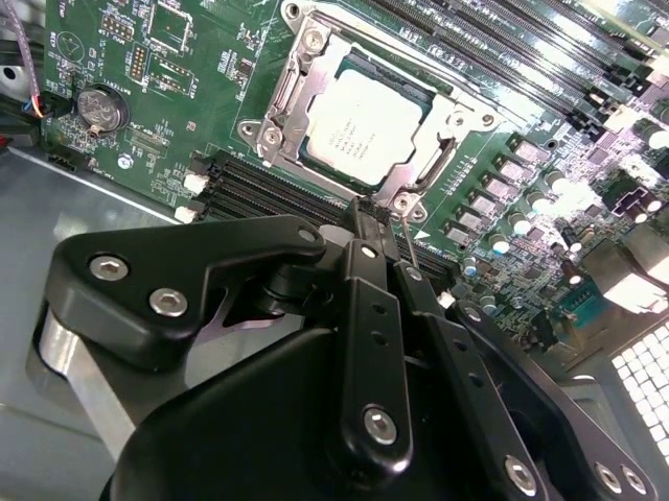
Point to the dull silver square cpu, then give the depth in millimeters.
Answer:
(363,119), 180 millimeters

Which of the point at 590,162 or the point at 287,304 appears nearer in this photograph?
the point at 287,304

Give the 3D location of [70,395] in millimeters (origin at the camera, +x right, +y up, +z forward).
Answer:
(-51, -29, 79)

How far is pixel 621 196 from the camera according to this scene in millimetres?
183

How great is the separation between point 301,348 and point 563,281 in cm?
19.8

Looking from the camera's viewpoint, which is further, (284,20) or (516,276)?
(516,276)

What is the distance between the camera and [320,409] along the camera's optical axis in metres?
0.071

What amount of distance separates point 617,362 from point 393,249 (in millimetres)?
148

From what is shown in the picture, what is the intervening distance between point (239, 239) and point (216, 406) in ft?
0.151

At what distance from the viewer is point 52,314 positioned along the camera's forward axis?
74 millimetres

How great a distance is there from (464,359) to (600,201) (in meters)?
0.155

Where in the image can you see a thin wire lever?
(409, 238)

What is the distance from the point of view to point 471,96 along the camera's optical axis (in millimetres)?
175

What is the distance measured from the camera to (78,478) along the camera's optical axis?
0.419ft

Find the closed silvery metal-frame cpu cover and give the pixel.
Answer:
[295, 78]

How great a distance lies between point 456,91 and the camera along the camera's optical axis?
0.174 m

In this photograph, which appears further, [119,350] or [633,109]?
[633,109]

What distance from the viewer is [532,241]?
21.5 cm

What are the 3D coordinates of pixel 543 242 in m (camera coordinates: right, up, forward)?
(0.110, 0.002, 0.215)

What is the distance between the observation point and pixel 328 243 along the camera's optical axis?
128 millimetres
